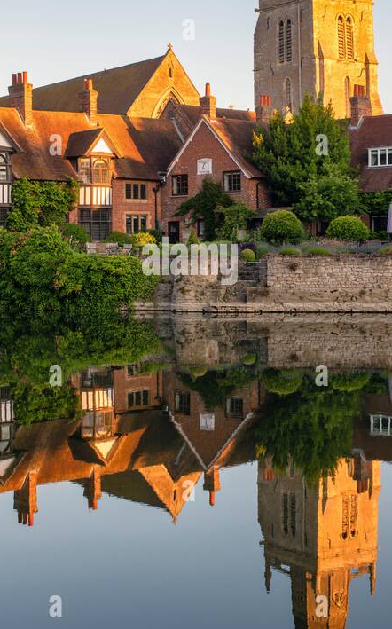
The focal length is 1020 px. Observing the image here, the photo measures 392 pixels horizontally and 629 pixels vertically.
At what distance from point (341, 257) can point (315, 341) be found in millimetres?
8252

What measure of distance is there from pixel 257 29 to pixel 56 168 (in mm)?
34740

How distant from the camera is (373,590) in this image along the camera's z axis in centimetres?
896

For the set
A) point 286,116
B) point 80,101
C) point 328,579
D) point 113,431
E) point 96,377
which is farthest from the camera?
point 80,101

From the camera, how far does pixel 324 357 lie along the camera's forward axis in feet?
85.5

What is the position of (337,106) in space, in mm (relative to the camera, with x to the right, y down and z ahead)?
(10166, -14986, 73266)

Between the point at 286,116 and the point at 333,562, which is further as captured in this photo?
the point at 286,116

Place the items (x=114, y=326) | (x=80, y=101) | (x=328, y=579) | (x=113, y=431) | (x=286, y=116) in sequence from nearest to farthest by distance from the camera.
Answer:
1. (x=328, y=579)
2. (x=113, y=431)
3. (x=114, y=326)
4. (x=286, y=116)
5. (x=80, y=101)

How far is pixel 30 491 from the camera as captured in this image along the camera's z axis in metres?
12.4

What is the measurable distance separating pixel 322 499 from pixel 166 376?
1151cm

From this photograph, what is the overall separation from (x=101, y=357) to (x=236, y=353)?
12.1 feet

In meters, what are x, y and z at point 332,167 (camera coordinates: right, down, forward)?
(6.11, -6.61, 45.78)

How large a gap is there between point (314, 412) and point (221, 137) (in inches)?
1308

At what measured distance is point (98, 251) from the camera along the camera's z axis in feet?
139

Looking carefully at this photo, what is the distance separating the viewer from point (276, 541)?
10400 mm

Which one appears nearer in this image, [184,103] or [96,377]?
[96,377]

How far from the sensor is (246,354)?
27.2 metres

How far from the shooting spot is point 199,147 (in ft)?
165

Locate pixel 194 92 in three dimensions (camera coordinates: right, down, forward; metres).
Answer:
(-0.09, -14.15, 64.96)

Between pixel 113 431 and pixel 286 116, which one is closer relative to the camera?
pixel 113 431

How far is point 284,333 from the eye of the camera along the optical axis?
33.1 meters

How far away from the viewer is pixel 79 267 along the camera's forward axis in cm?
3911

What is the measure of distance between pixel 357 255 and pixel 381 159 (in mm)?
11535
